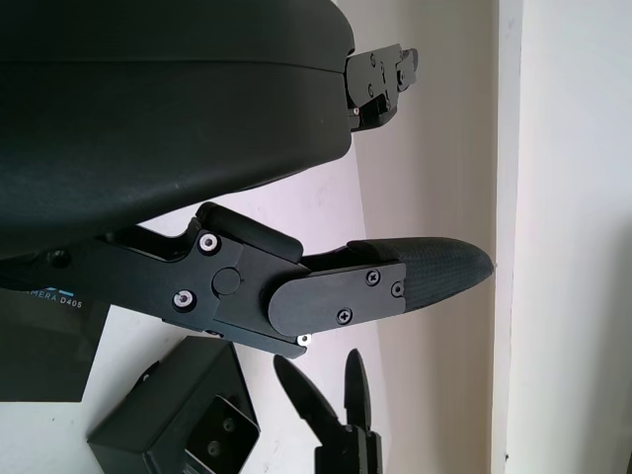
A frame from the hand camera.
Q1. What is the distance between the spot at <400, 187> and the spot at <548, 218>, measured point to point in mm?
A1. The distance is about 183 mm.

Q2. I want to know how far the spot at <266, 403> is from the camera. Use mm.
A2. I'd say 299 mm.

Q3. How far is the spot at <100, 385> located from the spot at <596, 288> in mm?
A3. I'd say 556 mm.

